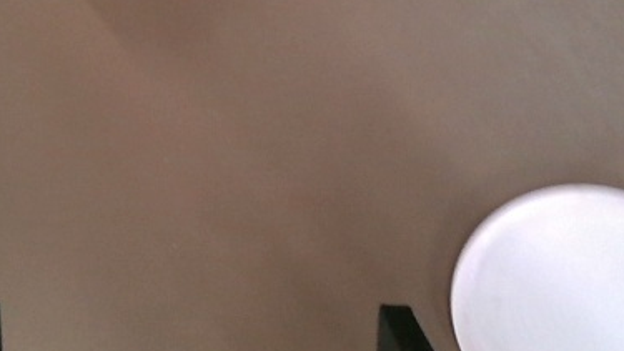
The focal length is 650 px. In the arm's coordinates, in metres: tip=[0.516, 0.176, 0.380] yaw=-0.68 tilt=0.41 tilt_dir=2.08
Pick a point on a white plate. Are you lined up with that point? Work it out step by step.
White plate: pixel (598, 308)
Going straight down, the gripper lands at: (400, 172)
Offset right in the picture ≈ 0.140 m
Offset up in the picture ≈ -0.094 m
Picture right, in the arm's axes = (cos(yaw), sin(yaw)) = (cos(-0.68), sin(-0.68)) = (0.778, -0.629)
Picture up, in the arm's axes = (-sin(yaw), cos(yaw)) = (0.629, 0.778)
Move = offset right · picture right + offset up · picture up = 0.140 · (0.778, -0.629) + (-0.094) · (0.629, 0.778) = (0.050, -0.161) m
Goal = tip + move = (0.516, 0.176) + (0.050, -0.161) = (0.566, 0.015) m
Length of the move = √(0.050² + (-0.161)²) = 0.169 m
Lined up (within 0.02 m)? 0.169 ≥ 0.02, so no
